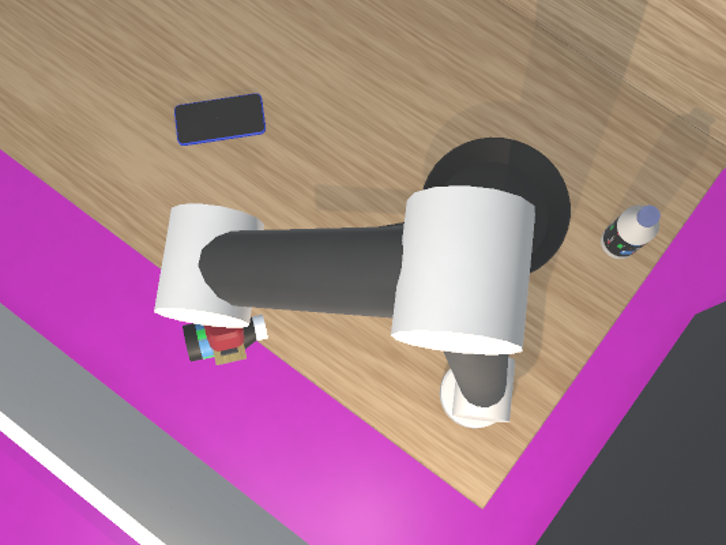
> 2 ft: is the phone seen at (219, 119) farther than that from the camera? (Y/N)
Y.
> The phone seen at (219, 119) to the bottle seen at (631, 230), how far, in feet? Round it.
2 ft.
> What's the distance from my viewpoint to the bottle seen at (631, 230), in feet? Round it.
4 ft.
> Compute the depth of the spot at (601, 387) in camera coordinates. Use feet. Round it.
7 ft.
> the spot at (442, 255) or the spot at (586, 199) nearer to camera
The spot at (442, 255).
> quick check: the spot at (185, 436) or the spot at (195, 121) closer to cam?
The spot at (195, 121).
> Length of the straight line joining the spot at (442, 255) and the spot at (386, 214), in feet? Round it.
3 ft.
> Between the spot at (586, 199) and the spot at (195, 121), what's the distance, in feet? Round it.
2 ft.
